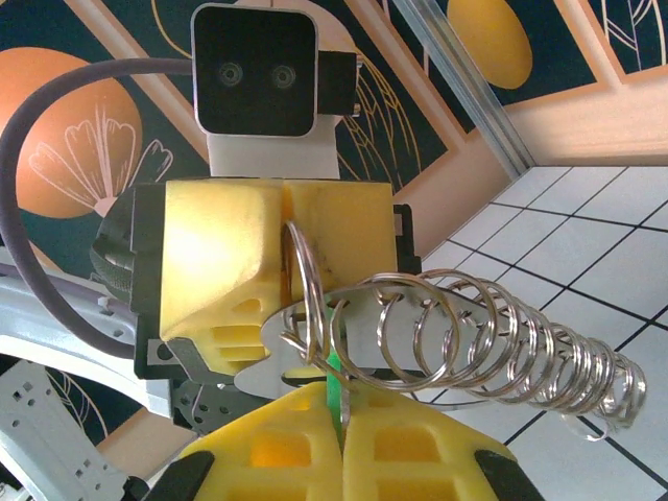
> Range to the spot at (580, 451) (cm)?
Around 29.7 cm.
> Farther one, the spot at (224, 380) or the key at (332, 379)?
I'd go with the spot at (224, 380).
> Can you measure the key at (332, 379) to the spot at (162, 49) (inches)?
That's roughly 28.7 in.
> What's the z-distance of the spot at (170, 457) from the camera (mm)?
Around 782 mm.
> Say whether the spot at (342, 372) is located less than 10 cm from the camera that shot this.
Yes.
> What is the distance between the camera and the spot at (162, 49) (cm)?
65.7 cm or so.
